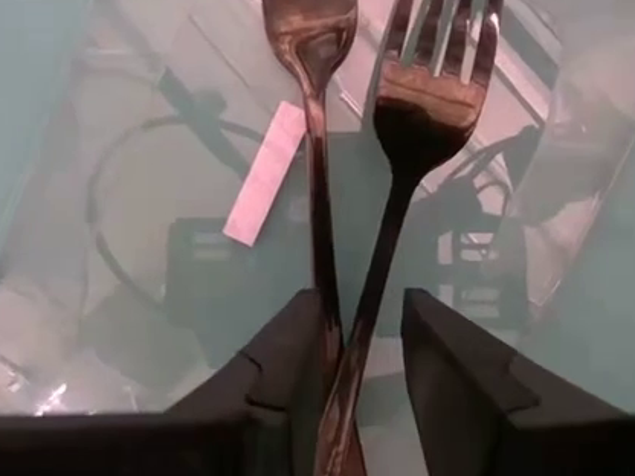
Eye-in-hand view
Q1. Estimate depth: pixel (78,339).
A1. Around 14.9 cm

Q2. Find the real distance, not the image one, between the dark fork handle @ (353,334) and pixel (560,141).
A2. Around 7.8 cm

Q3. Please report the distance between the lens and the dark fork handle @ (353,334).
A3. Around 13.8 cm

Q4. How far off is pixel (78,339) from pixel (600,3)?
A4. Around 17.4 cm

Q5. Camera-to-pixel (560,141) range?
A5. Around 13.3 cm

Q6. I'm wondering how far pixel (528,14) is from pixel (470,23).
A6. Around 2.0 cm

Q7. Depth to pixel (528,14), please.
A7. Around 12.8 cm

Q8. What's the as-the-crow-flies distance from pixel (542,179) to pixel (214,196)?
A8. Around 9.2 cm

